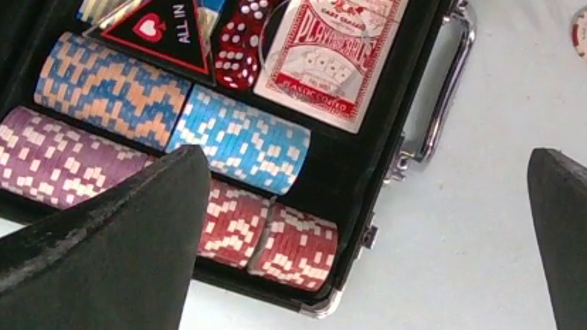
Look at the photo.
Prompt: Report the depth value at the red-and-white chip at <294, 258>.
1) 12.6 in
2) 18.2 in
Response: 1)

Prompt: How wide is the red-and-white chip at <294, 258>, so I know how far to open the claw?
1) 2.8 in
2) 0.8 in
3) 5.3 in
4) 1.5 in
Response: 4)

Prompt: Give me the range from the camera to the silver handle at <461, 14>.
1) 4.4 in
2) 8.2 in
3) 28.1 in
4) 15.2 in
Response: 4)

